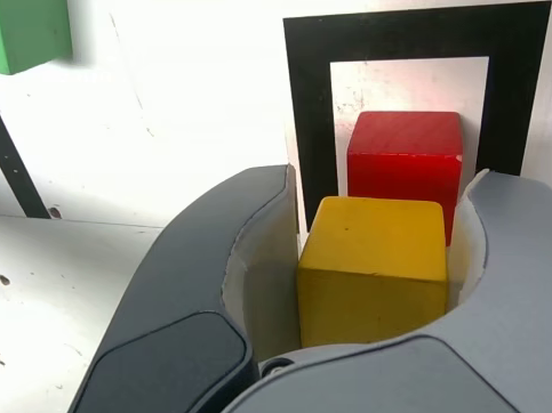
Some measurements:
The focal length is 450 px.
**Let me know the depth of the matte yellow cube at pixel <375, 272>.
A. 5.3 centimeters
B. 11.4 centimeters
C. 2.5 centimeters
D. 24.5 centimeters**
B

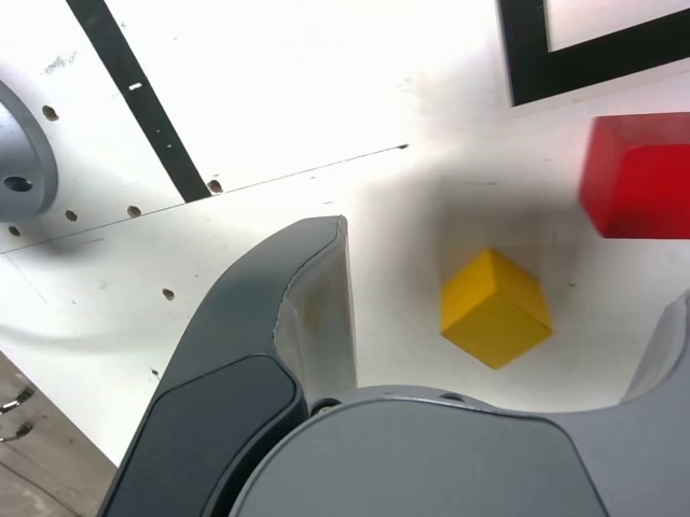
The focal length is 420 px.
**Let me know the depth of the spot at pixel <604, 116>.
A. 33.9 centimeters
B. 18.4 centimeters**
B

